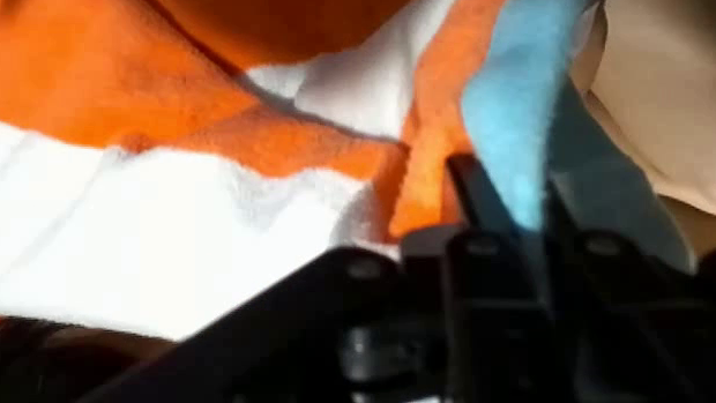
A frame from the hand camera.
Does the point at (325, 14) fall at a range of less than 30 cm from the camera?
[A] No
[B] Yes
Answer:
[A]
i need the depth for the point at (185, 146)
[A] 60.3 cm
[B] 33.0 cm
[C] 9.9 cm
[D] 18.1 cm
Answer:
[B]
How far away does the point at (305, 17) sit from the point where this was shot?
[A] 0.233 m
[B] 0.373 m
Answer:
[B]
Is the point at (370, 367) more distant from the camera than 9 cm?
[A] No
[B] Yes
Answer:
[B]
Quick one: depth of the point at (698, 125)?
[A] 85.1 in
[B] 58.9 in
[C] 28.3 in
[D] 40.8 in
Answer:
[C]
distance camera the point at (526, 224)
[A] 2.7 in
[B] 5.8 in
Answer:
[B]
